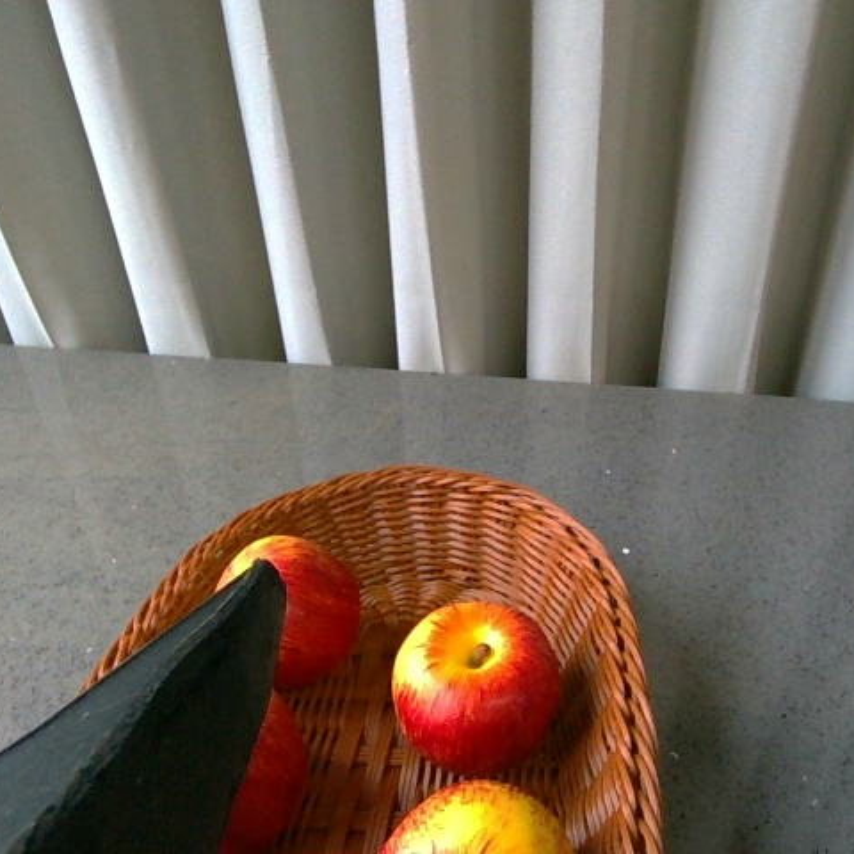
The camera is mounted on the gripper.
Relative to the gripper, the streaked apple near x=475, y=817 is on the left.
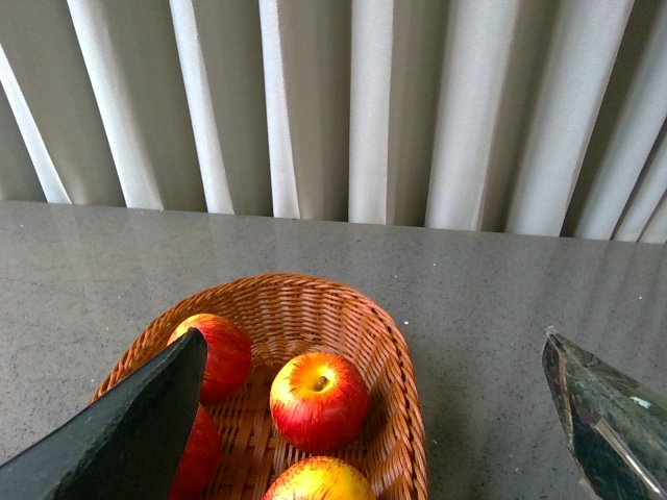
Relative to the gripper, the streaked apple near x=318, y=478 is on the left.
